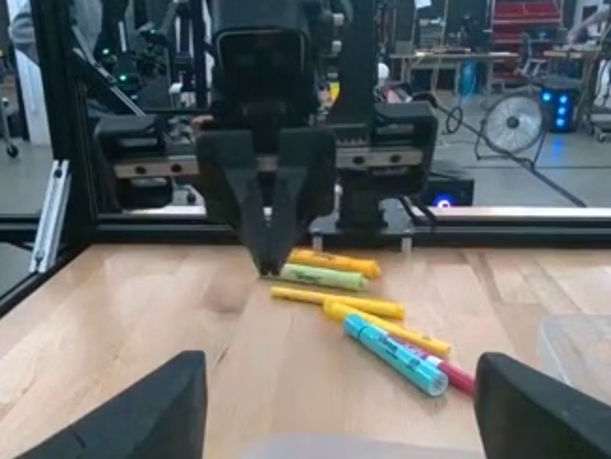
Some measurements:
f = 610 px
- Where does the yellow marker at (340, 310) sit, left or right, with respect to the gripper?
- Right
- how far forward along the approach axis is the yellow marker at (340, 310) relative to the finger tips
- 418 millimetres
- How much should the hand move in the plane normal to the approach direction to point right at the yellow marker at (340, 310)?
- Right 53 millimetres and down 159 millimetres
